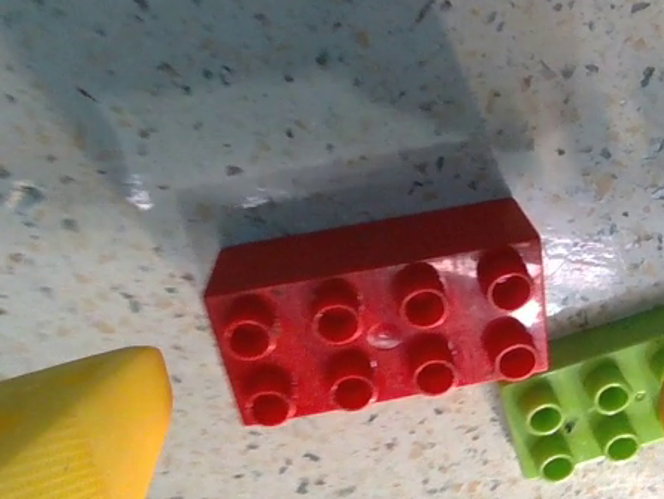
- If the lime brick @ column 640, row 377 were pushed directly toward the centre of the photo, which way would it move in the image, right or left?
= left
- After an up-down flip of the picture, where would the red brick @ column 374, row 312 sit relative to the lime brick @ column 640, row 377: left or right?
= left
